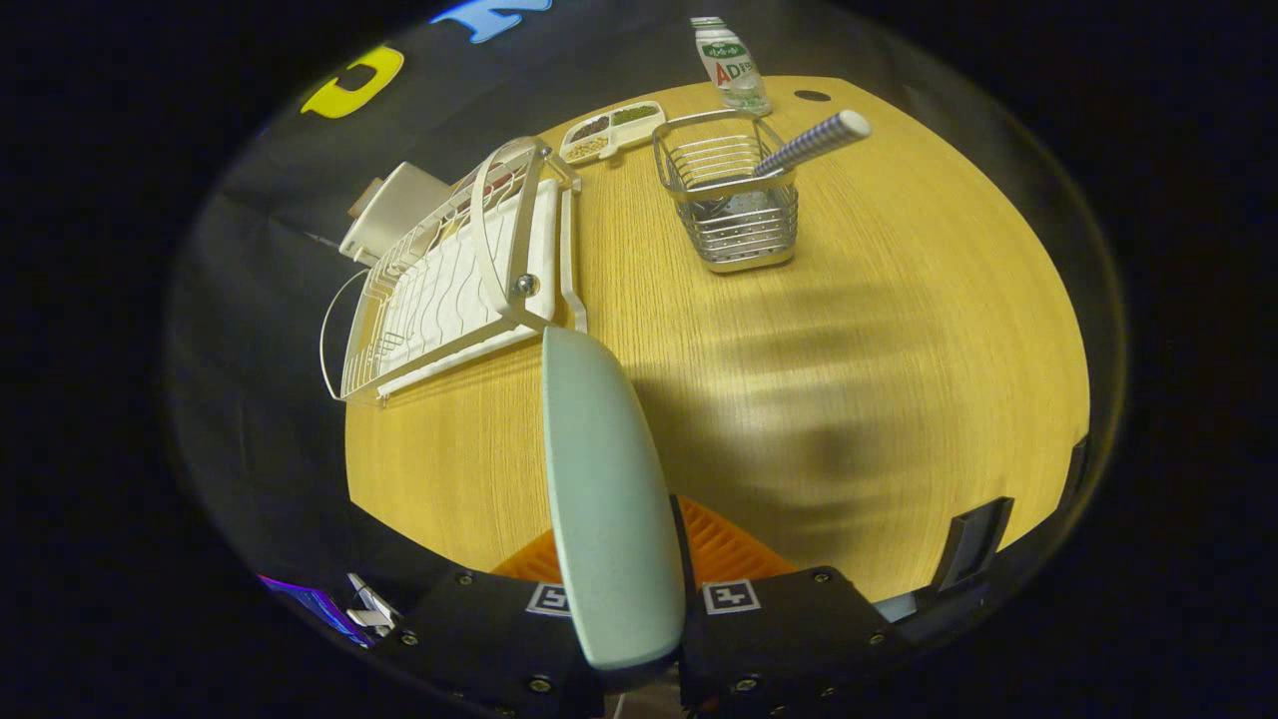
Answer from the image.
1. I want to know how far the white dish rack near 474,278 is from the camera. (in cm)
32.4 cm
